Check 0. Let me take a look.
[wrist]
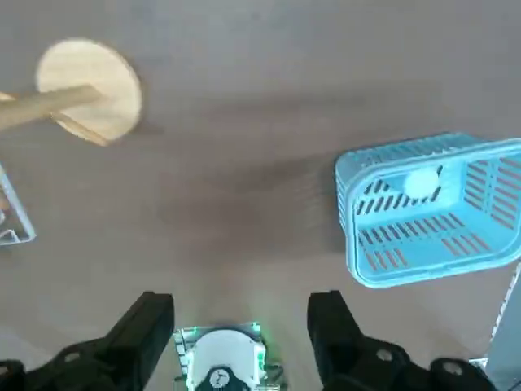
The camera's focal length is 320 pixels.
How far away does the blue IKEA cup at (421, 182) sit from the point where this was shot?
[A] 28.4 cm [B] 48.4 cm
[B] 48.4 cm

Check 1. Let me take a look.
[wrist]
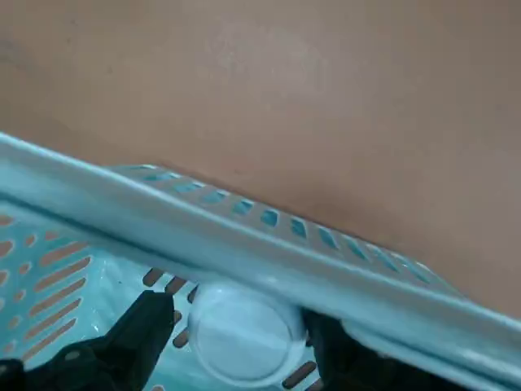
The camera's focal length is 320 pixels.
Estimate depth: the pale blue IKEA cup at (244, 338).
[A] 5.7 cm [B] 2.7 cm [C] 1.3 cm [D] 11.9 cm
[D] 11.9 cm

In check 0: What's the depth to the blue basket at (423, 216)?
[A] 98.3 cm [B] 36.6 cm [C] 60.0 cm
[C] 60.0 cm

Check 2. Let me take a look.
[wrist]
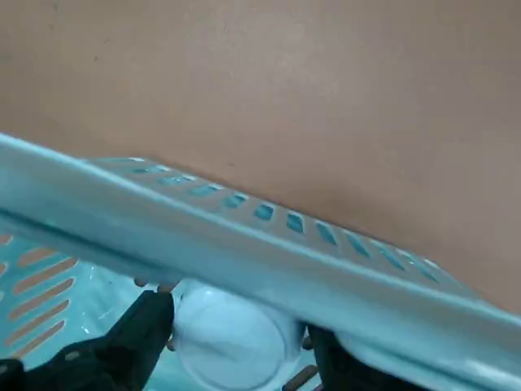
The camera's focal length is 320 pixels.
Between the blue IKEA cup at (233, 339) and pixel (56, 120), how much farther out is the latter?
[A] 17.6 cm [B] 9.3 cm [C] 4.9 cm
[B] 9.3 cm

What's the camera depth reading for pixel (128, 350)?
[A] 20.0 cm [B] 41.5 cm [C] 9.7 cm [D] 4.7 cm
[C] 9.7 cm

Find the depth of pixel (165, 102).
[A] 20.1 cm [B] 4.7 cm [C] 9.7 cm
[A] 20.1 cm

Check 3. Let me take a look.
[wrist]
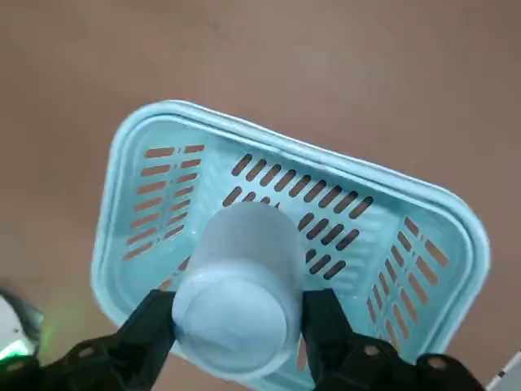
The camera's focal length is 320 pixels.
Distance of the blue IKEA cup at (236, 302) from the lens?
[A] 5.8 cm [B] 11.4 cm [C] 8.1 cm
[B] 11.4 cm

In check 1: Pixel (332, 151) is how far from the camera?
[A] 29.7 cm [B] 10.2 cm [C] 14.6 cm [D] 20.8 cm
[D] 20.8 cm

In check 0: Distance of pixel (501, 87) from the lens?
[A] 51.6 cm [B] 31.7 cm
[A] 51.6 cm

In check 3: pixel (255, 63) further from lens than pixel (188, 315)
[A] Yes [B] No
[A] Yes

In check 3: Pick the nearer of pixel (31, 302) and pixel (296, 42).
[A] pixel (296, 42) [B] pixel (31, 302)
[A] pixel (296, 42)

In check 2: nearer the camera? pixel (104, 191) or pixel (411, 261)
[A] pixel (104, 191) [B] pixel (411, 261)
[A] pixel (104, 191)

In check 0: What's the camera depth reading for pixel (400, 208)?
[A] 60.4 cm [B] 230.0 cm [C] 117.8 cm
[A] 60.4 cm

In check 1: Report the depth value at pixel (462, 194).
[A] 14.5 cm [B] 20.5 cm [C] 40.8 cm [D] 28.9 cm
[B] 20.5 cm

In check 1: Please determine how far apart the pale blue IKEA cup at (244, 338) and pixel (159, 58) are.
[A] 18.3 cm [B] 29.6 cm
[A] 18.3 cm

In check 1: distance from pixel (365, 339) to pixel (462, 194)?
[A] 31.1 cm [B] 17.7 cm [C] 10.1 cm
[B] 17.7 cm

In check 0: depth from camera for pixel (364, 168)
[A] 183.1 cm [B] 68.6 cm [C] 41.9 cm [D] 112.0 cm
[C] 41.9 cm

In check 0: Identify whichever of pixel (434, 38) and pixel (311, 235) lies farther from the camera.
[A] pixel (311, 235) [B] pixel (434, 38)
[A] pixel (311, 235)

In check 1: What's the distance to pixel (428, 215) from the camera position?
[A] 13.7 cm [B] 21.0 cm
[B] 21.0 cm

